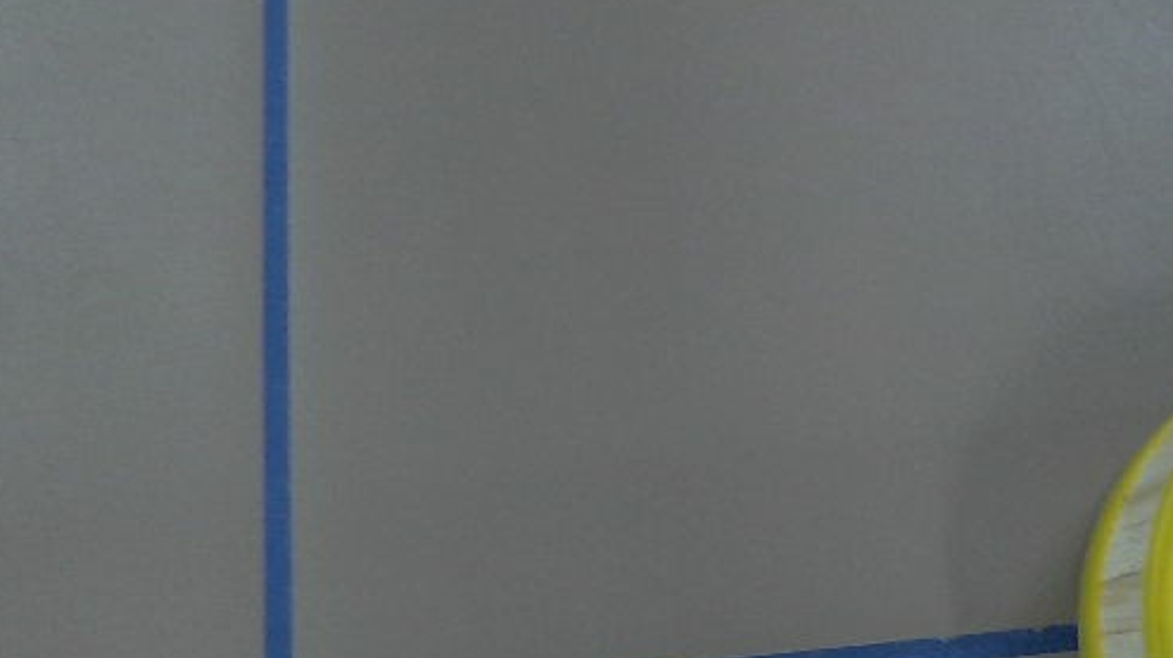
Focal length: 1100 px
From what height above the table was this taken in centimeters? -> 39.4 cm
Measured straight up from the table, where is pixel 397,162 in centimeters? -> 0.0 cm
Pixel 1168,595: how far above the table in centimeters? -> 6.3 cm
